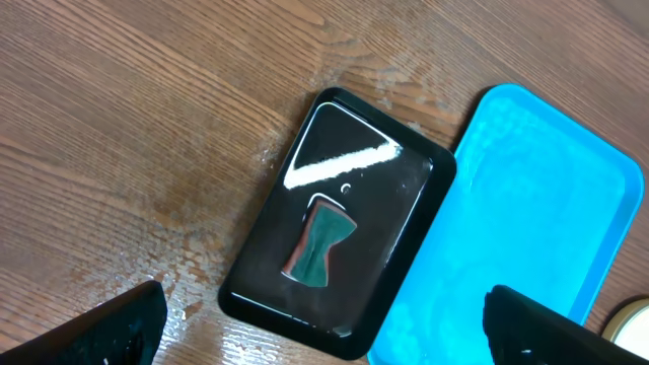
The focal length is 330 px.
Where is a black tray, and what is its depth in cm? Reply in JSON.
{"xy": [363, 165], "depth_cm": 40.0}
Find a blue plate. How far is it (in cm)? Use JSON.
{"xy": [532, 222], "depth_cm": 45.8}
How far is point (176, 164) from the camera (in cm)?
35.8
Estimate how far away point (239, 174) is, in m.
0.373
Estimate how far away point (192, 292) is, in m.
0.371
